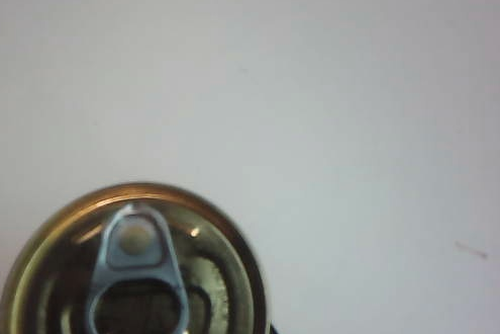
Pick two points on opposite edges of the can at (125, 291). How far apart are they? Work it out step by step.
Physical size ≈ 5.4 cm
Endpoints: (3, 291), (264, 291)
Size in pixels = 264 − 3 = 261 px
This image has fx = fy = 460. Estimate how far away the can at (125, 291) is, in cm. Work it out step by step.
Distance = focal length × physical size ÷ size in pixels = 460 × 5.4 ÷ 261 = 9.5 cm
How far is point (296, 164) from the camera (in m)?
0.217
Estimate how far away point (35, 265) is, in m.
0.097
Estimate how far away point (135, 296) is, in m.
0.096
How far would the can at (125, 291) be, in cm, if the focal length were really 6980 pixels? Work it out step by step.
Distance = focal length × physical size ÷ size in pixels = 6980 × 5.4 ÷ 261 = 144.4 cm
